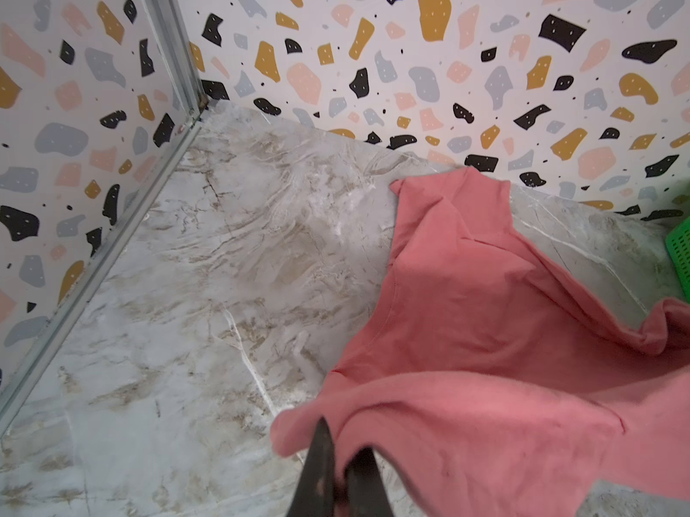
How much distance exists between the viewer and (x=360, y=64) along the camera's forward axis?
1.467 feet

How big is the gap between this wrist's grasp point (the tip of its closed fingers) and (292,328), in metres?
0.270

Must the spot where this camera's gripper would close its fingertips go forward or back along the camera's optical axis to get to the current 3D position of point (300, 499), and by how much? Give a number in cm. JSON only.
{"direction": "back", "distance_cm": 3.1}

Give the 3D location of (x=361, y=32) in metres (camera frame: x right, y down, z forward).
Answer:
(0.022, -0.291, 0.413)

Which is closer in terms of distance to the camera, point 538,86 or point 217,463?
point 217,463

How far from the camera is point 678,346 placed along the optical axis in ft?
1.083

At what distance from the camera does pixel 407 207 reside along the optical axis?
452 millimetres

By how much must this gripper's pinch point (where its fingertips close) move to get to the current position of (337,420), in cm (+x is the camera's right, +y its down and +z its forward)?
(-0.1, -0.7, -0.2)

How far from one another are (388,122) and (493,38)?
0.177 meters

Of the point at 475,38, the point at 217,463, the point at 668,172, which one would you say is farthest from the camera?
the point at 668,172

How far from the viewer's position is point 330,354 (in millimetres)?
345

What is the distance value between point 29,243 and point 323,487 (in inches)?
17.52

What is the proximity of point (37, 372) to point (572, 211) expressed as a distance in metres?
0.779

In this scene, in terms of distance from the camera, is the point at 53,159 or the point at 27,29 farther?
the point at 53,159

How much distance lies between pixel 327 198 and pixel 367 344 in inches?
8.65

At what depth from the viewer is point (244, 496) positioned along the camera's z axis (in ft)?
0.895

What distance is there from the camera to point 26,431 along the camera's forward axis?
275 millimetres

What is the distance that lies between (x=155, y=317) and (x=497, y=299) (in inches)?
17.00

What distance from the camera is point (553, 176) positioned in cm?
52.9

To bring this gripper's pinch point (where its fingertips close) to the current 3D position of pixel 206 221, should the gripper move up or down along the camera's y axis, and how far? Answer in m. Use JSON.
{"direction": "up", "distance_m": 0.101}

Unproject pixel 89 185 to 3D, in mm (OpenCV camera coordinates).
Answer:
(-336, -89, 385)

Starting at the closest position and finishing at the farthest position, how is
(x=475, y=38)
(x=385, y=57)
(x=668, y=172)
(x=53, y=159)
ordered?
(x=53, y=159), (x=475, y=38), (x=385, y=57), (x=668, y=172)

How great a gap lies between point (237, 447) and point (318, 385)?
0.098 meters

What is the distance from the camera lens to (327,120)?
0.531 m

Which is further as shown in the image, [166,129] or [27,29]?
[166,129]

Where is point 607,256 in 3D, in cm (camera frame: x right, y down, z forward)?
(43.2, -0.1, 47.8)

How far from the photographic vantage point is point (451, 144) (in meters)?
0.521
